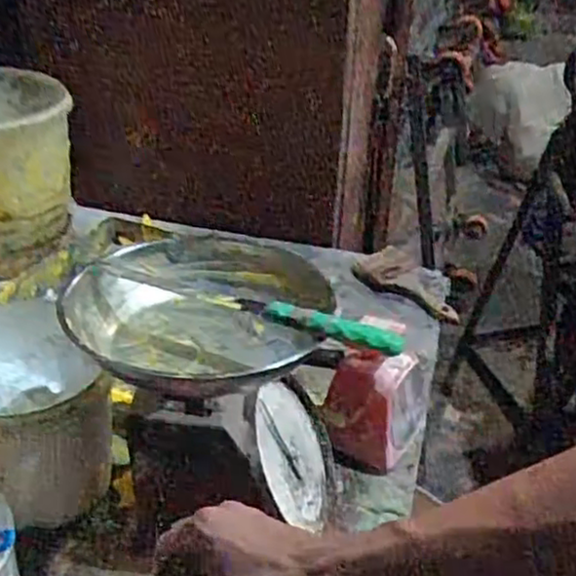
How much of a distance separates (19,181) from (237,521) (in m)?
0.801

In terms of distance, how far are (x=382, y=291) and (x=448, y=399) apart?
0.842 meters

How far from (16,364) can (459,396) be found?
1390mm

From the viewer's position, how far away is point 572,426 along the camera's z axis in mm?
1860

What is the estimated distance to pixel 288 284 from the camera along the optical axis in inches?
28.35

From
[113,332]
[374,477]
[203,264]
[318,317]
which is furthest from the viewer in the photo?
[374,477]

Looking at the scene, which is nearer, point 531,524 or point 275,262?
point 531,524

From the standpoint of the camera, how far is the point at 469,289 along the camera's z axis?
213.0 centimetres

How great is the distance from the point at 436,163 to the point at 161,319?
2370 mm

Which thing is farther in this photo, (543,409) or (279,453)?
(543,409)

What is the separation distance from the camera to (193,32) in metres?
1.044

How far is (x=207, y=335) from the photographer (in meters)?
0.667

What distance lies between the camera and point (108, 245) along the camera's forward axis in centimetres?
123.5

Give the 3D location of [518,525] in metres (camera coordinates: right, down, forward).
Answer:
(0.126, 0.129, 0.379)

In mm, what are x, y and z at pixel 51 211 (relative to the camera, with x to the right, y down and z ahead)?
(-381, -121, 1144)

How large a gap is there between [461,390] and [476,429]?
4.95 inches

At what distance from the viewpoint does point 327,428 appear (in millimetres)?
842

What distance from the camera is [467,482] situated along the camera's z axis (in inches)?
68.68

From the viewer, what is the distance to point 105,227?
1.224 meters

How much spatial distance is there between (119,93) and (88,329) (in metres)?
0.682

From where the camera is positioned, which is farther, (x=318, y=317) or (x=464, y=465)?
(x=464, y=465)

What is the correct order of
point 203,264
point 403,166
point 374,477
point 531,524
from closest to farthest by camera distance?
point 531,524
point 203,264
point 374,477
point 403,166

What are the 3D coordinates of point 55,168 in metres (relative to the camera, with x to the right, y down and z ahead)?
(-0.366, -0.187, 1.124)
